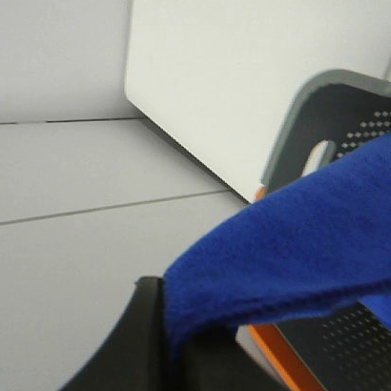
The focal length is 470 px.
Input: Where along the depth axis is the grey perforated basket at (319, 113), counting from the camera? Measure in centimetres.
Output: 39.9
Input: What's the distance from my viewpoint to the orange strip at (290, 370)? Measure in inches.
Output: 17.0
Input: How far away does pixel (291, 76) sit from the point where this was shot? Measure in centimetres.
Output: 63.8
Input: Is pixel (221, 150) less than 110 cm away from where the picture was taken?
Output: Yes
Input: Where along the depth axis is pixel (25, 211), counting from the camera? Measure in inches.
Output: 25.2
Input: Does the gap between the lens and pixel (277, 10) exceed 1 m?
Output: No
